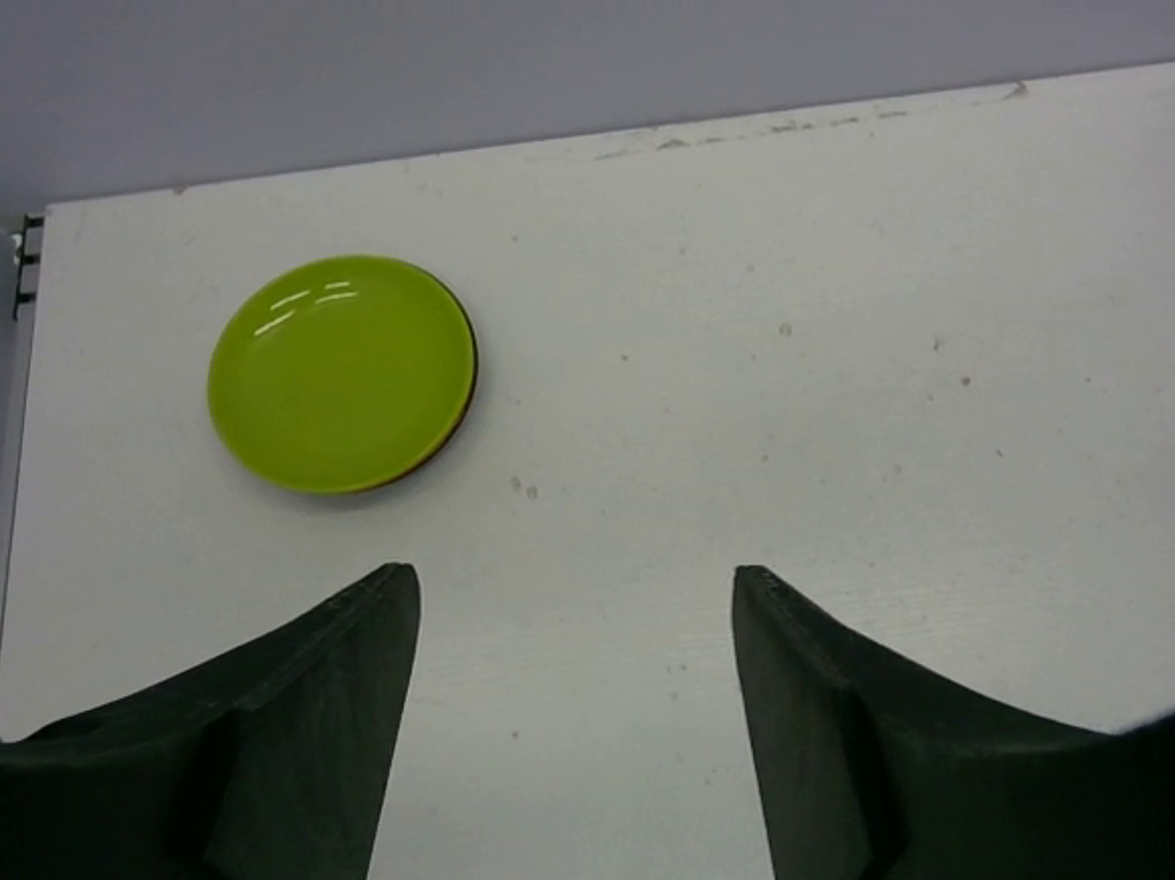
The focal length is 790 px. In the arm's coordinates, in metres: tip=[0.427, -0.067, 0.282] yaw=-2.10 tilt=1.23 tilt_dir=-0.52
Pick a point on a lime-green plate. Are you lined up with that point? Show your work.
Lime-green plate: pixel (344, 368)
Where the gripper would land if lowered straight down: (613, 704)
Error right in the image ≈ -0.155 m
Error up in the image ≈ 0.188 m
Image right, in the arm's axes = (cos(yaw), sin(yaw)) = (cos(-2.10), sin(-2.10)) = (-0.505, -0.863)
Image up, in the arm's axes = (-sin(yaw), cos(yaw)) = (0.863, -0.505)
Move = error right × image right + error up × image up = -0.155 × (-0.505, -0.863) + 0.188 × (0.863, -0.505) = (0.241, 0.039) m
Target = tip + move = (0.427, -0.067) + (0.241, 0.039) = (0.668, -0.028) m
Distance to move = √(0.241² + 0.039²) = 0.244 m
Lined up (within 0.02 m)? 0.244 ≥ 0.02, so no
